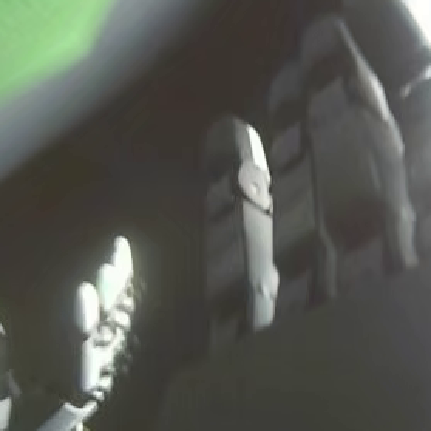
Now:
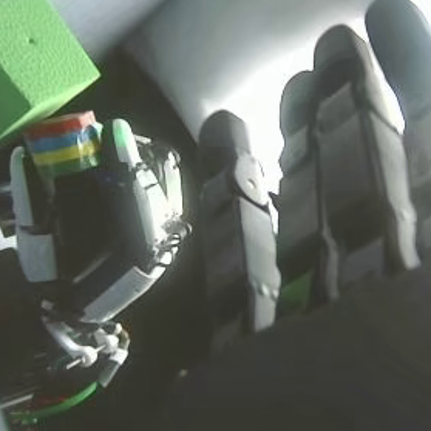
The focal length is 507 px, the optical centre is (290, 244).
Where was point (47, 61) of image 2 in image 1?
out of view
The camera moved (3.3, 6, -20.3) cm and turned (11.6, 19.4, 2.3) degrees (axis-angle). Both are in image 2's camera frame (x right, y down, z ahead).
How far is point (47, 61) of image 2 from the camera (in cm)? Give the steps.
Match in image 1: out of view, so can't triangulate
Depth ≈ 29.4 cm
